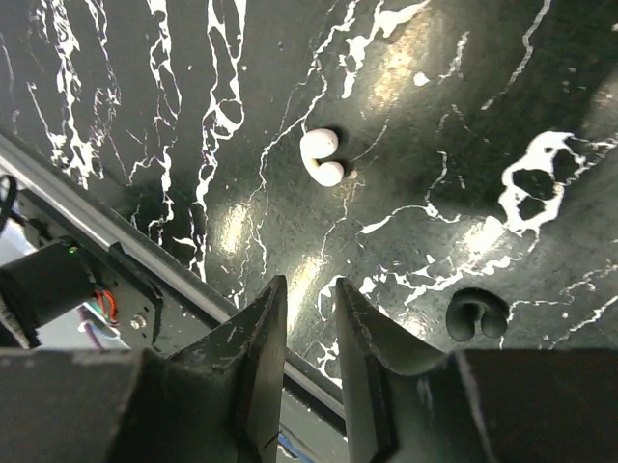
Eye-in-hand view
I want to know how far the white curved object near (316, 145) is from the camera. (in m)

0.179 m

